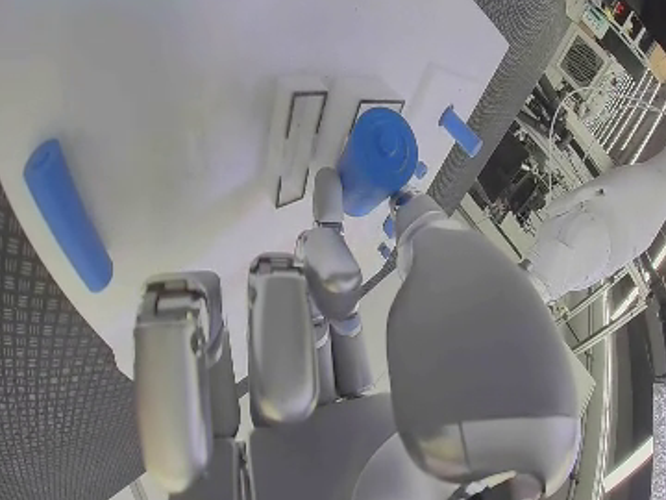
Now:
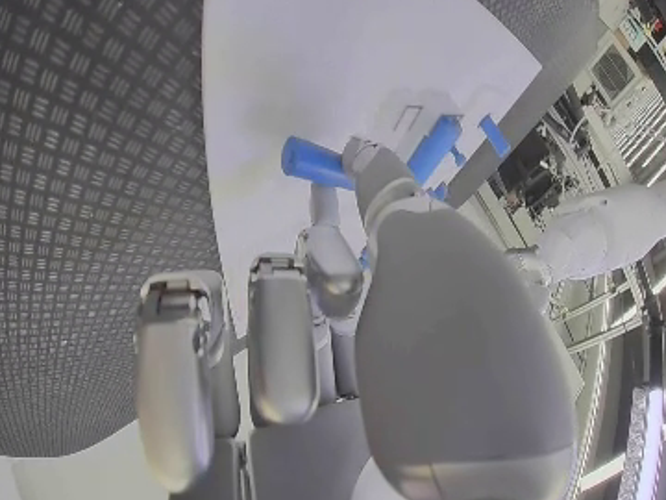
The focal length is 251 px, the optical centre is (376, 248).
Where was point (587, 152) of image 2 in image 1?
[569, 143]
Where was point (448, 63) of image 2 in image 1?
[367, 29]
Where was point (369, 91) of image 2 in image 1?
[233, 85]
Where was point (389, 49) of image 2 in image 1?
[245, 10]
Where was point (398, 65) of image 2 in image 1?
[273, 36]
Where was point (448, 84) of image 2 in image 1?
[377, 63]
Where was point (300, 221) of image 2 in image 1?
hidden
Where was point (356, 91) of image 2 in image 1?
[209, 89]
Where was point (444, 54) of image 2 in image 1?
[356, 14]
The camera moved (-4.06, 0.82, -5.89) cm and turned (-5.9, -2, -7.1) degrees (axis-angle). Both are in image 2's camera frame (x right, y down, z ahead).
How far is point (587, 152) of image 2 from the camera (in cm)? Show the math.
Same point in image 1: (569, 143)
Lens distortion: too large to triangulate
Estimated depth: about 59.5 cm
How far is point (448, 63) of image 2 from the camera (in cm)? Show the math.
Same point in image 1: (367, 29)
Lens distortion: too large to triangulate
Estimated depth: about 15.6 cm
